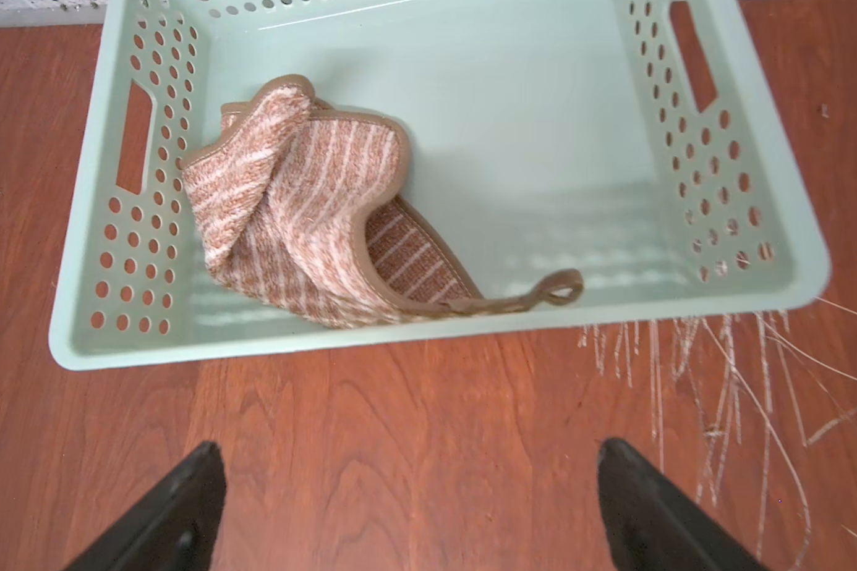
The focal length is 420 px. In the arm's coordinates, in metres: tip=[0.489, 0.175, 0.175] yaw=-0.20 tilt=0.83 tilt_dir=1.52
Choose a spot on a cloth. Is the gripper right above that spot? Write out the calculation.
Cloth: pixel (290, 205)
Where the gripper would land: (463, 424)
Error right in the image ≈ -0.097 m
Error up in the image ≈ 0.114 m
Image right, in the arm's axes = (cos(yaw), sin(yaw)) = (cos(-0.20), sin(-0.20)) = (0.980, -0.199)
Image up, in the arm's axes = (-sin(yaw), cos(yaw)) = (0.199, 0.980)
Move = error right * image right + error up * image up = -0.097 * (0.980, -0.199) + 0.114 * (0.199, 0.980) = (-0.072, 0.131) m
Target = tip + move = (0.489, 0.175) + (-0.072, 0.131) = (0.417, 0.306) m
Distance to move = sqrt((-0.072)^2 + 0.131^2) = 0.149 m
Lined up (within 0.02 m)? 0.149 >= 0.02, so no
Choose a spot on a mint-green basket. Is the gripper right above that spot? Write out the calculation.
Mint-green basket: pixel (535, 138)
Where the gripper would land: (463, 424)
Error right in the image ≈ 0.054 m
Error up in the image ≈ 0.165 m
Image right, in the arm's axes = (cos(yaw), sin(yaw)) = (cos(-0.20), sin(-0.20)) = (0.980, -0.199)
Image up, in the arm's axes = (-sin(yaw), cos(yaw)) = (0.199, 0.980)
Move = error right * image right + error up * image up = 0.054 * (0.980, -0.199) + 0.165 * (0.199, 0.980) = (0.086, 0.151) m
Target = tip + move = (0.489, 0.175) + (0.086, 0.151) = (0.575, 0.326) m
Distance to move = sqrt(0.086^2 + 0.151^2) = 0.174 m
Lined up (within 0.02 m)? 0.174 >= 0.02, so no
